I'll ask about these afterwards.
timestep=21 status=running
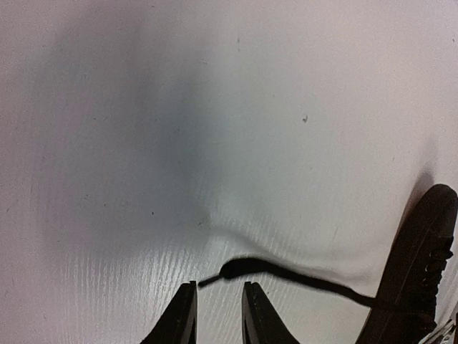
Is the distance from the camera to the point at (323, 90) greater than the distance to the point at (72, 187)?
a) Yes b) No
a
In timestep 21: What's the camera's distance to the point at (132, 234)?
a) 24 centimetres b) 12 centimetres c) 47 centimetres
b
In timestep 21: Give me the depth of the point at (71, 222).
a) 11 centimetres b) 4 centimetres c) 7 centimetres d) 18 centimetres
a
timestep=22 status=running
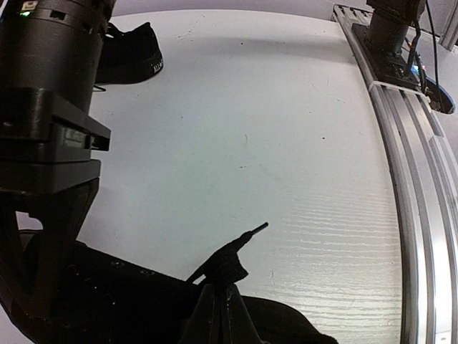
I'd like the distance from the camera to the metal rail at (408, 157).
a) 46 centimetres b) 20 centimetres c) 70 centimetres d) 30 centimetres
b
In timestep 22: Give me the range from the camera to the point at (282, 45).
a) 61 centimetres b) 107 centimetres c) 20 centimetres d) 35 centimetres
d
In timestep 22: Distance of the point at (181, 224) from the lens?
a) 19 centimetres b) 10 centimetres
a
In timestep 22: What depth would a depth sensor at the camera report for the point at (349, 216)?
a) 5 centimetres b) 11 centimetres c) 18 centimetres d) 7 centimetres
c
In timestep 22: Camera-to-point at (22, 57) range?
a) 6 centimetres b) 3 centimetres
a
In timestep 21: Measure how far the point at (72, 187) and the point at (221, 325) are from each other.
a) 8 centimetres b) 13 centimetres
b
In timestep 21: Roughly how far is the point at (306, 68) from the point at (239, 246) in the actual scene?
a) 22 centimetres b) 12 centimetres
b
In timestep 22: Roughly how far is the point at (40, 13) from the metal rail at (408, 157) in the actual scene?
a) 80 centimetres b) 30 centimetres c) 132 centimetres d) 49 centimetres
b
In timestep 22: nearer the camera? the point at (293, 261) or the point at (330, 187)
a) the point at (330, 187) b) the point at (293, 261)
b
